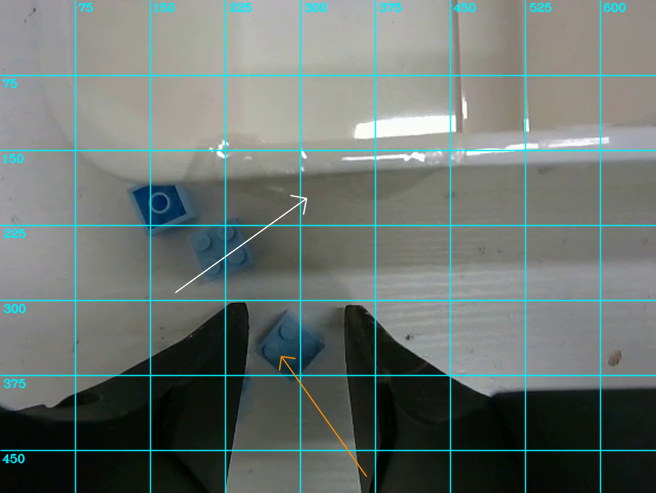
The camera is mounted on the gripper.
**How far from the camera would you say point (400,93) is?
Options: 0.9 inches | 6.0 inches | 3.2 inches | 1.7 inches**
6.0 inches

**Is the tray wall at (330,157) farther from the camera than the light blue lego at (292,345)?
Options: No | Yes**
No

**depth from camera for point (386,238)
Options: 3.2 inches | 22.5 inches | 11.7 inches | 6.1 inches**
6.1 inches

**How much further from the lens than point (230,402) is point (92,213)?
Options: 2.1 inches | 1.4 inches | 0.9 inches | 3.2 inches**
1.4 inches

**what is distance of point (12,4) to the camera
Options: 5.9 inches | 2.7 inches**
5.9 inches

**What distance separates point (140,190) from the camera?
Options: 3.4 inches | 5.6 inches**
5.6 inches

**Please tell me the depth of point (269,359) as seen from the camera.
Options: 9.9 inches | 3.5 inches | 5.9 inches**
5.9 inches

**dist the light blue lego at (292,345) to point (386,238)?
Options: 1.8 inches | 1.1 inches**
1.8 inches

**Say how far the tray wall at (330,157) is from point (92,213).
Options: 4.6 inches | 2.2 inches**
4.6 inches

